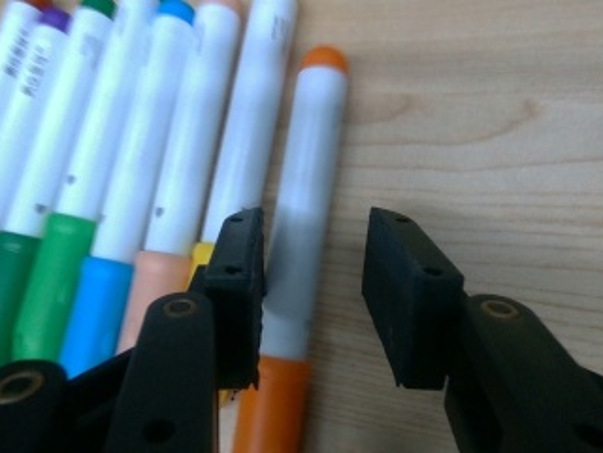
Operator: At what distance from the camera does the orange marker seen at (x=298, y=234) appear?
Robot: 0.110m
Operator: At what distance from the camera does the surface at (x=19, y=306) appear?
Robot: 0.118m
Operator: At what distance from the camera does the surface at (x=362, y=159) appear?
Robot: 0.124m
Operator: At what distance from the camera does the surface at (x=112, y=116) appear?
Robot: 0.125m
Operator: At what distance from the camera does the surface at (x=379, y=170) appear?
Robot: 0.123m
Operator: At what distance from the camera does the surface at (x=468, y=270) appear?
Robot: 0.113m
